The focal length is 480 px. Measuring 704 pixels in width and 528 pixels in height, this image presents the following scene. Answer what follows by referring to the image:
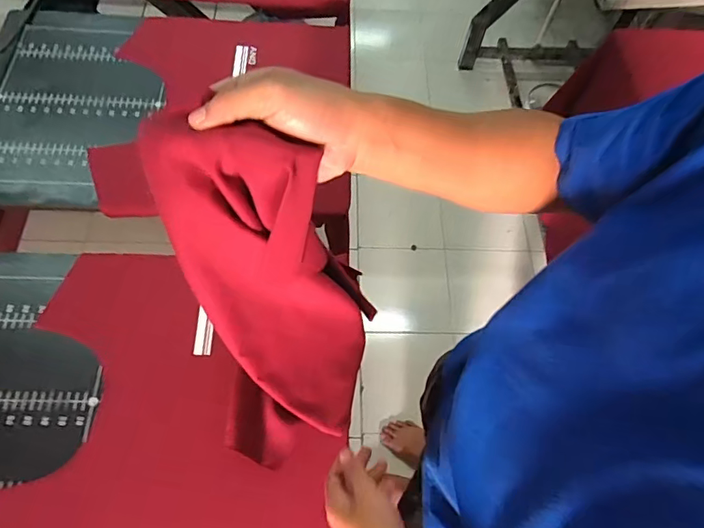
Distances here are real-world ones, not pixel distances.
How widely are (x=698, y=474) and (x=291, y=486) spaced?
42.8 cm

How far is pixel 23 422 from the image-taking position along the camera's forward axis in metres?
0.569

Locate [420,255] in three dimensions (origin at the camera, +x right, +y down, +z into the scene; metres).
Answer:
(0.248, -0.029, 1.715)

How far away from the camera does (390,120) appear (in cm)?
34.3

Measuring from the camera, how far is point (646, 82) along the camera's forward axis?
40.91 inches

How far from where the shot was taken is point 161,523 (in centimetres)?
52.6

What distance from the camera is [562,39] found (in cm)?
232.4

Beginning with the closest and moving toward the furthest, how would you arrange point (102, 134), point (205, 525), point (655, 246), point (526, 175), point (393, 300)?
point (655, 246)
point (526, 175)
point (205, 525)
point (102, 134)
point (393, 300)

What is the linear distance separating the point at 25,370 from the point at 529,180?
24.63 inches

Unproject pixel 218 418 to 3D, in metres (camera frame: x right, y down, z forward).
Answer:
(-0.162, 0.188, 0.578)

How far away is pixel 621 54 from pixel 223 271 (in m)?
0.996

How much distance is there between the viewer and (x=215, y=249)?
0.410 metres

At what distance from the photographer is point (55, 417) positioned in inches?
22.58

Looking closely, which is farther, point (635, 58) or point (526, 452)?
point (635, 58)

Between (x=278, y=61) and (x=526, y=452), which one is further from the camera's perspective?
(x=278, y=61)

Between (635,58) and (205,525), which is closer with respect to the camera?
(205,525)

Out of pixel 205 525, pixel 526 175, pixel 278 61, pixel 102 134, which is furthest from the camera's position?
pixel 278 61

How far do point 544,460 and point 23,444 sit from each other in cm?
57.2

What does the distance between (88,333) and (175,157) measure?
1.272 ft

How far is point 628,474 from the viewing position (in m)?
0.265

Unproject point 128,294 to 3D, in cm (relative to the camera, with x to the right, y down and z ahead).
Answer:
(-30.0, 4.2, 63.8)

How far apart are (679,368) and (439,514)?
0.384 metres

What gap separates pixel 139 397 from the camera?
0.588 metres
